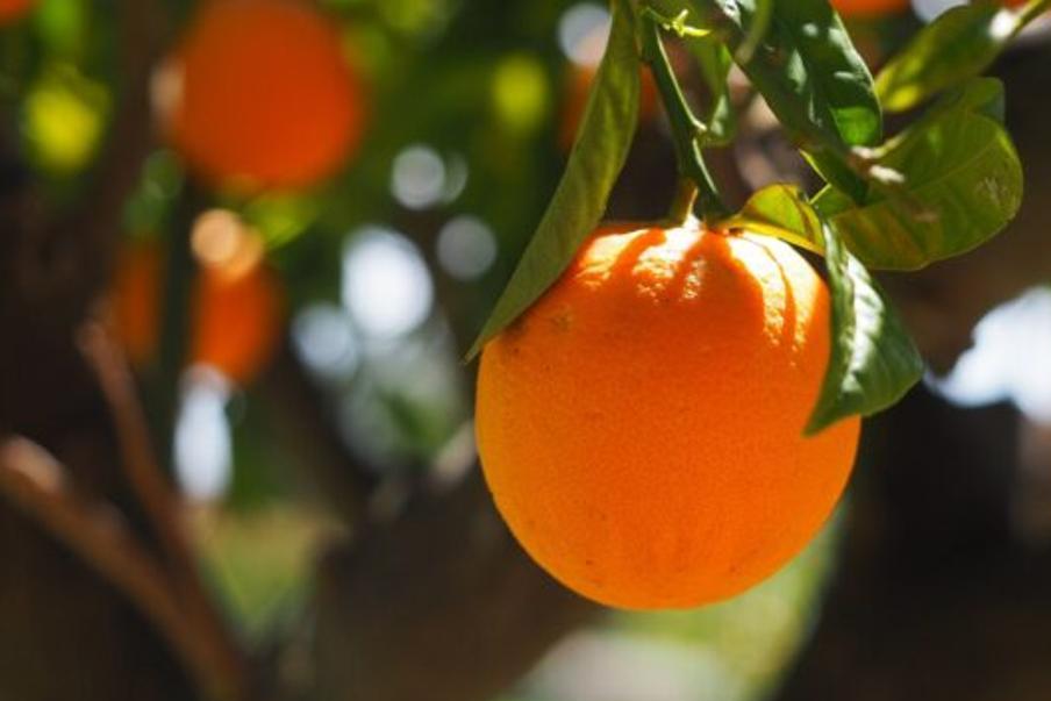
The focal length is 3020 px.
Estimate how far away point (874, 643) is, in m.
1.303
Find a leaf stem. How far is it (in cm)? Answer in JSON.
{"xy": [681, 124], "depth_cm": 62.5}
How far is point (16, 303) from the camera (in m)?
1.164
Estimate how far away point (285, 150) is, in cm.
116.2
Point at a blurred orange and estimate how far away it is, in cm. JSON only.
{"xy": [214, 316], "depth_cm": 124.1}
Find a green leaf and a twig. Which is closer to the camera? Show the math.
Green leaf: pixel (860, 344), depth: about 55.6 cm
Twig: pixel (156, 494), depth: about 113.5 cm
Compare the depths: 55.6 < 113.5
Closer to the camera: green leaf
